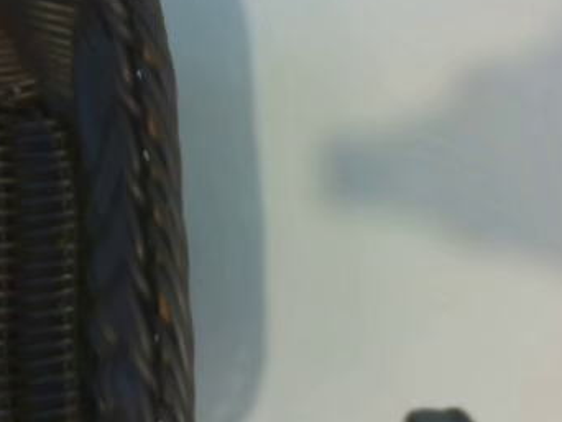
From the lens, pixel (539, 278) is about 0.35 meters away.
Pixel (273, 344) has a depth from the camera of 0.34 meters.
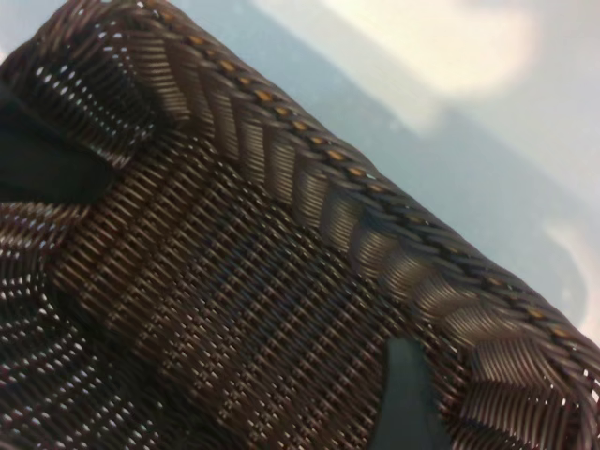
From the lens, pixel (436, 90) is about 0.33 meters away.
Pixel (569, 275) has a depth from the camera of 0.31 meters.
